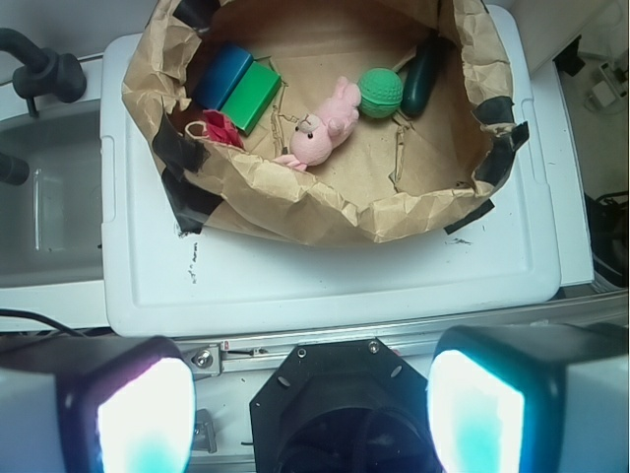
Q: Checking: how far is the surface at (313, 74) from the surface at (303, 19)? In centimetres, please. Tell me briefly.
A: 5 cm or so.
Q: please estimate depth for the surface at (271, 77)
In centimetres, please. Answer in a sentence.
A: The depth is 28 cm.
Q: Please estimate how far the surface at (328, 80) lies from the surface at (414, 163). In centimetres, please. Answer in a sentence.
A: My estimate is 11 cm.
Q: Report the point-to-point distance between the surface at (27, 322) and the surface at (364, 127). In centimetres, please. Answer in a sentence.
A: I'd say 37 cm.
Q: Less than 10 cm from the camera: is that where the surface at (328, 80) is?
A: nope
